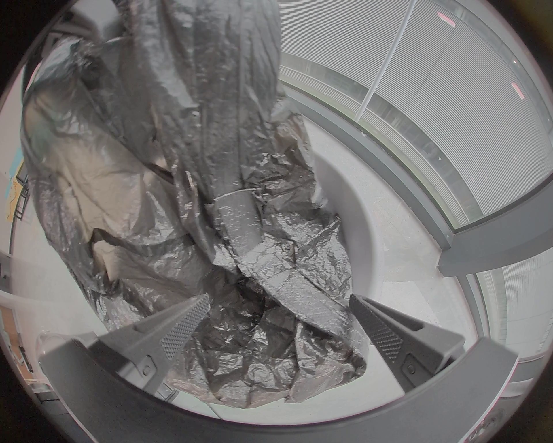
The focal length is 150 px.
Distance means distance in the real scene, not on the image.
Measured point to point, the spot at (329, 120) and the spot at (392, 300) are 0.60 metres apart.
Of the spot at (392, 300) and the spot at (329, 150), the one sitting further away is the spot at (329, 150).
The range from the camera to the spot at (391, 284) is 0.33 metres.
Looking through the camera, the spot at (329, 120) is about 0.46 metres away.
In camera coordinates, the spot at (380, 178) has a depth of 0.44 metres.
